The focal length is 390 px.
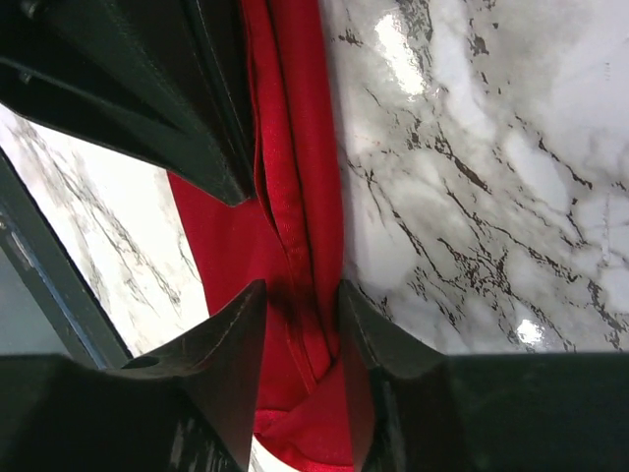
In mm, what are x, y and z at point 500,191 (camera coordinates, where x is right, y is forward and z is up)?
(50, 105, 13)

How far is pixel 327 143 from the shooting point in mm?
122

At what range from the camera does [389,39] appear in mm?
105

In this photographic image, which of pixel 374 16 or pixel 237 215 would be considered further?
pixel 237 215

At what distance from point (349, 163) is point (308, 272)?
4.3 centimetres

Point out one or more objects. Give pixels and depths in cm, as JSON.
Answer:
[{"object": "napkin", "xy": [294, 148], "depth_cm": 12.6}]

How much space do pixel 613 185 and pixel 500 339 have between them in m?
0.057

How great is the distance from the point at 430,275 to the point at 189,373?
0.088 meters

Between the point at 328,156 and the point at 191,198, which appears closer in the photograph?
the point at 328,156

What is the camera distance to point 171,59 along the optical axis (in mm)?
90

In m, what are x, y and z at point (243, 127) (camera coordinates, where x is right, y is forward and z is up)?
(-0.023, 0.121, 0.035)

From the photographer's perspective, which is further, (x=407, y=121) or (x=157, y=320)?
(x=157, y=320)

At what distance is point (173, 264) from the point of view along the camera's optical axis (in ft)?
0.714

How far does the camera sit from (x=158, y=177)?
0.628 feet

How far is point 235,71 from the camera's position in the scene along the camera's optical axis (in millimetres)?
112

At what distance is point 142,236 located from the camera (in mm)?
224

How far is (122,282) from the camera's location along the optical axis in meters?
0.267

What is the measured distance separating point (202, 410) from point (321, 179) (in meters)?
0.079
